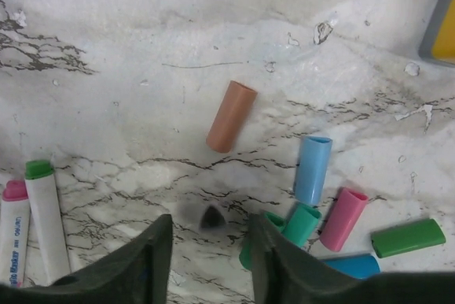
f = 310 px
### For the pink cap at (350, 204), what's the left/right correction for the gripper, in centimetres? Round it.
7 centimetres right.

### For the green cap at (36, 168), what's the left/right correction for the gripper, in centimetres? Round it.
9 centimetres left.

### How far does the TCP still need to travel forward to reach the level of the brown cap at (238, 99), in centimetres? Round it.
The brown cap at (238, 99): 3 centimetres.

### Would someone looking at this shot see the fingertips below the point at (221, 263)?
No.

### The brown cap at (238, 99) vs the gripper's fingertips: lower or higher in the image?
The brown cap at (238, 99) is higher in the image.

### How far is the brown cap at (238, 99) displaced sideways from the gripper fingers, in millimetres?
13 millimetres right to line up with the brown cap at (238, 99).

